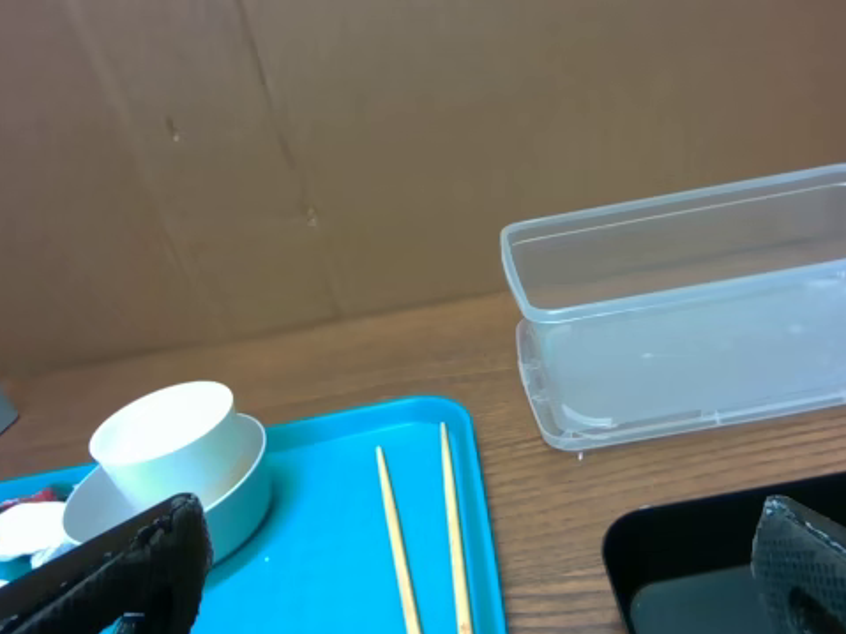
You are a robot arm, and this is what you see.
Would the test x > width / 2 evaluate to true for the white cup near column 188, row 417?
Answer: no
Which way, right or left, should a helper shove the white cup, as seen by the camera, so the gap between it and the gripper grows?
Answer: left
